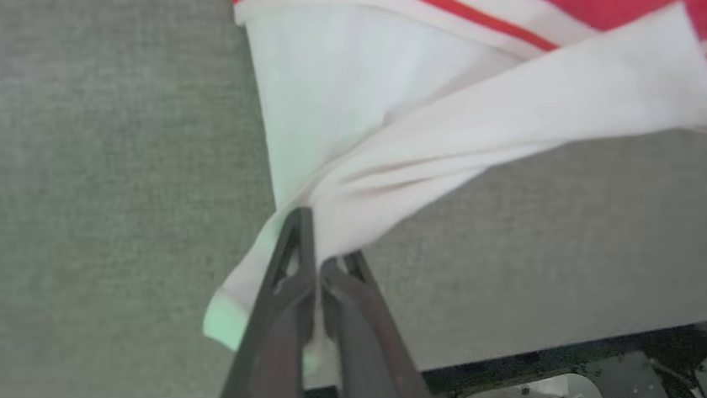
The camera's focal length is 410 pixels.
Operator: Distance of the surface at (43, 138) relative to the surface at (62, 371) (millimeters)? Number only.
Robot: 75
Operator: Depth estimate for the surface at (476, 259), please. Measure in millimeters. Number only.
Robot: 149
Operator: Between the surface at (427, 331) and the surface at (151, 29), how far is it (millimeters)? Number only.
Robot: 134
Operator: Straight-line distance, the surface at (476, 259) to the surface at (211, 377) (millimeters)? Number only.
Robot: 98
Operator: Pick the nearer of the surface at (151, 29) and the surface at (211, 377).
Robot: surface at (151, 29)
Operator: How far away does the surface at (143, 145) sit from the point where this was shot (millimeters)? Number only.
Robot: 120
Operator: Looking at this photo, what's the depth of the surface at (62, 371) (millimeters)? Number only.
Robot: 129
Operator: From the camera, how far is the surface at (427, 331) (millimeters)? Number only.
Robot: 151
